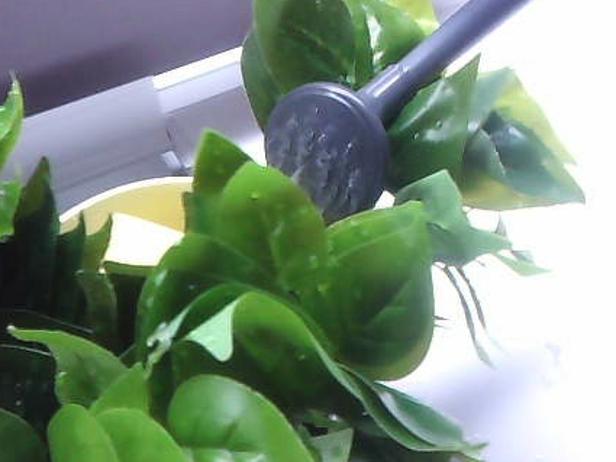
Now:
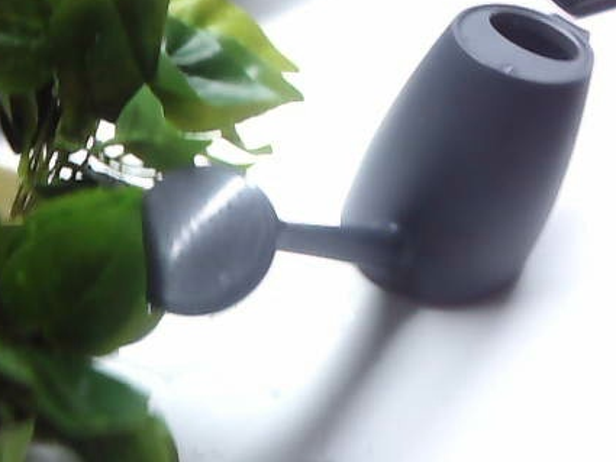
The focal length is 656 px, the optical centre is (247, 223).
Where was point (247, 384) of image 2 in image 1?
hidden
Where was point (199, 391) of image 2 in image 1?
hidden
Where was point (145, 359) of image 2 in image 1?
hidden
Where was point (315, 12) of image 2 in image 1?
[508, 49]
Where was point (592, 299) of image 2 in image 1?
out of view
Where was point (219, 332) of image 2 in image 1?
hidden
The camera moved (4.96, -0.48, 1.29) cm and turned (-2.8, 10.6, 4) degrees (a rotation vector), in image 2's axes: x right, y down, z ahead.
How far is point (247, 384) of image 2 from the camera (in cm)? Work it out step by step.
Same point in image 1: hidden, so can't triangulate
Depth ≈ 41.0 cm
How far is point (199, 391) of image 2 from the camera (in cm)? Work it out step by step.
Same point in image 1: hidden, so can't triangulate
Depth ≈ 40.6 cm
